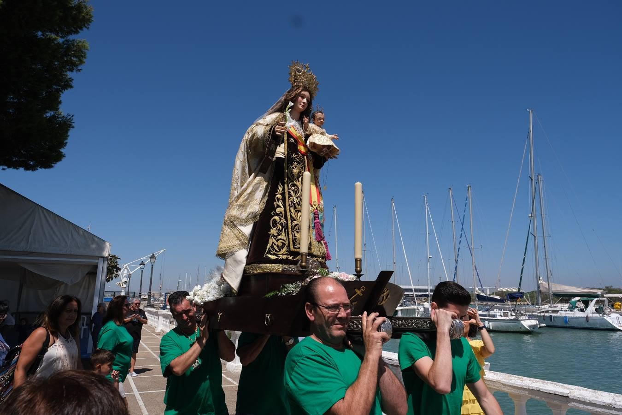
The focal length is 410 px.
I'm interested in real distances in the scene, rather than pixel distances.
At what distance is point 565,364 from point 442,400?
24178 millimetres

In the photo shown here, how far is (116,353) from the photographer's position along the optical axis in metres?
5.12

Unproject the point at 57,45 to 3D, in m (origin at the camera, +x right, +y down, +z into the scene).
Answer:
(-6.52, -4.16, 10.55)

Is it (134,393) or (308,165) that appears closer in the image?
(308,165)

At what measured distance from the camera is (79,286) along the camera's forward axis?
1409 centimetres

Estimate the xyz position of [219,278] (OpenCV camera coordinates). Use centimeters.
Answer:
(-76, 58, 338)

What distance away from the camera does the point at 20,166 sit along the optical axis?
1151cm

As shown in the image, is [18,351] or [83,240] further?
[83,240]

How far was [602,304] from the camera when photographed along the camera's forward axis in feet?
183

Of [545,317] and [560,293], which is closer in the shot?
[545,317]

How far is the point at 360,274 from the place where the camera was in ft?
9.23

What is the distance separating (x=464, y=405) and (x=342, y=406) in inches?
98.3

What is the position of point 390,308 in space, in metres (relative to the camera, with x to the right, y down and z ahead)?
(0.55, 0.70, 2.85)

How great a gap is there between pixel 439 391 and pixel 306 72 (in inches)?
120

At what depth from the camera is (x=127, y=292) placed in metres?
22.3

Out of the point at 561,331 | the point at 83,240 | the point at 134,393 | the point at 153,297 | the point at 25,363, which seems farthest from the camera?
the point at 153,297

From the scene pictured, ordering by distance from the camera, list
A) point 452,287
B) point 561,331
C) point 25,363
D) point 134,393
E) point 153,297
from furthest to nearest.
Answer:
point 153,297 → point 561,331 → point 134,393 → point 25,363 → point 452,287

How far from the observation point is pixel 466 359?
8.92 ft

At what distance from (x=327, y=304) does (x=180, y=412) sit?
77.5 inches

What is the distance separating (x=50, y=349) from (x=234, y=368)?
560cm

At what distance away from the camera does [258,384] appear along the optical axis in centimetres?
337

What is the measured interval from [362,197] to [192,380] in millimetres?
1982

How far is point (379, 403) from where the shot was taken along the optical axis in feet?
6.98
